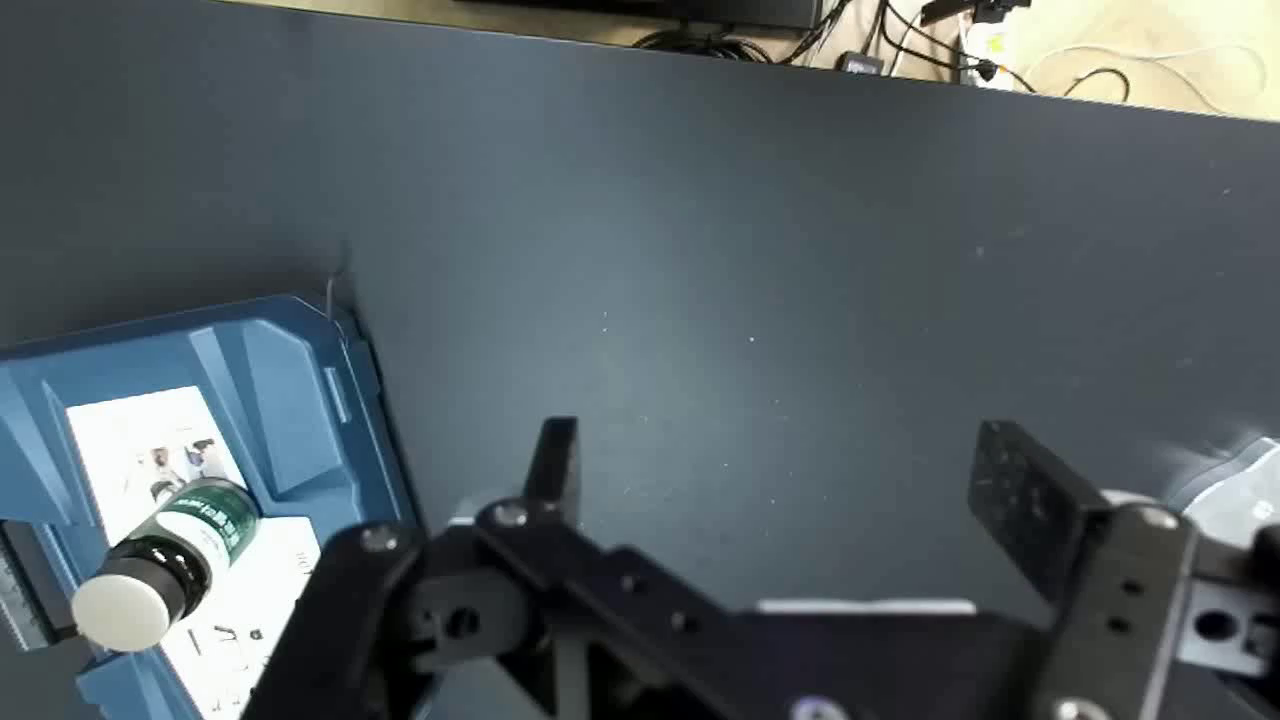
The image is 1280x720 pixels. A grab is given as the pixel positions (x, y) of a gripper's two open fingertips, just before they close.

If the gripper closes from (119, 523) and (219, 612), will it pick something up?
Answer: Yes

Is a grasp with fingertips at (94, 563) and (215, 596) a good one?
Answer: Yes

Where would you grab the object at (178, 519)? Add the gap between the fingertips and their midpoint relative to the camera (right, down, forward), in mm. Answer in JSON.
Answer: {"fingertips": [[97, 536], [208, 621]], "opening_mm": 84, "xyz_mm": [-306, 135, 459]}

